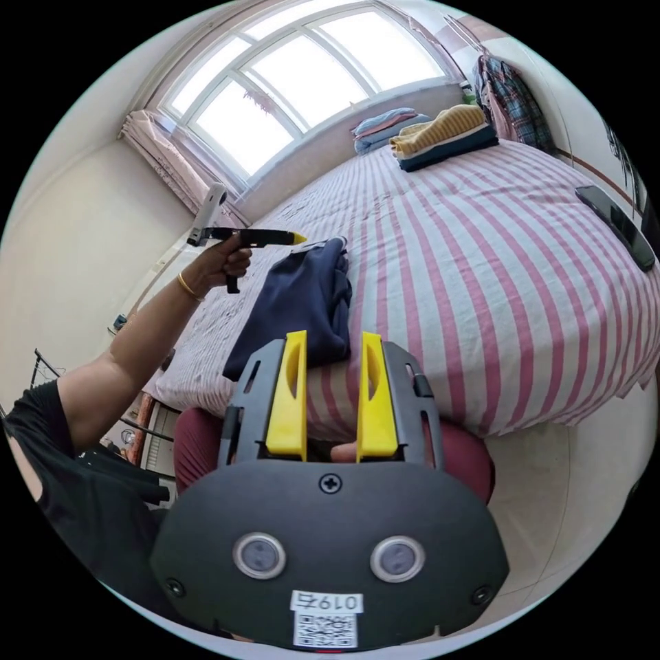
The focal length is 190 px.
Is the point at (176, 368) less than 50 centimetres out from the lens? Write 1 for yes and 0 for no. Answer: 0
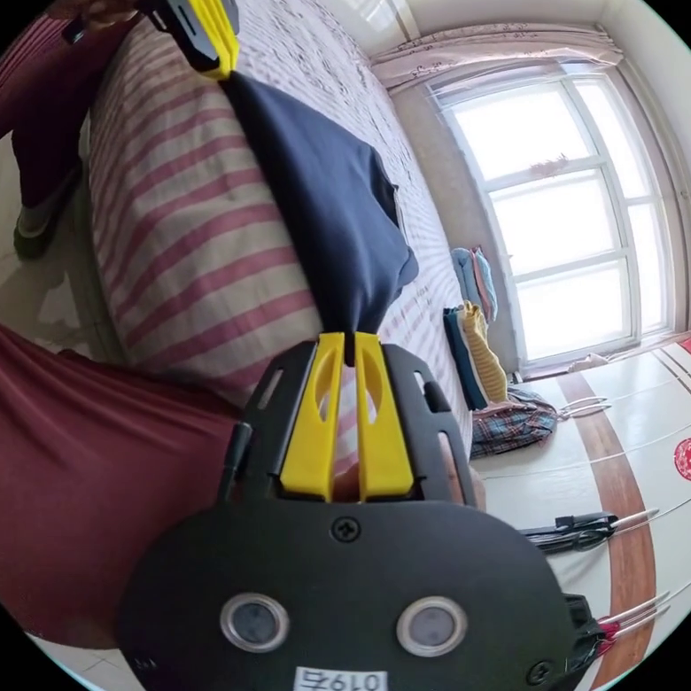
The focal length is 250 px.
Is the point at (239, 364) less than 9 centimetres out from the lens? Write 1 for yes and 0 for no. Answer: 0
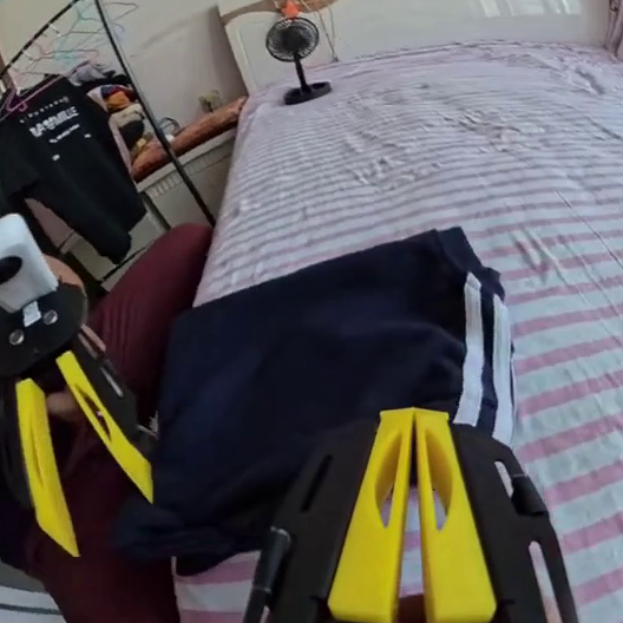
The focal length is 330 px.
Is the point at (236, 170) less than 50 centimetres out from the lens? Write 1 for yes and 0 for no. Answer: 0
